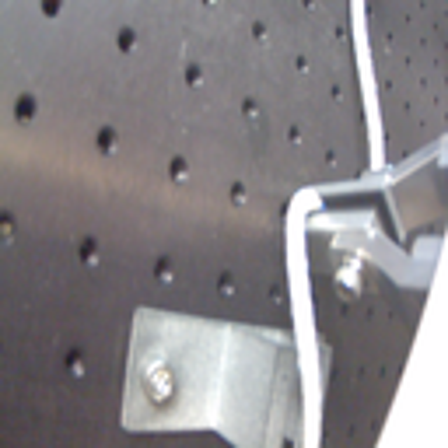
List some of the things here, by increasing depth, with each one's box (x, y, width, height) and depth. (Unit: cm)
silver screw: [144, 360, 31, 46]; 10.3 cm
white cable: [287, 189, 35, 259]; 11.0 cm
silver metal bracket: [122, 308, 179, 140]; 11.5 cm
white cable: [350, 0, 35, 172]; 16.5 cm

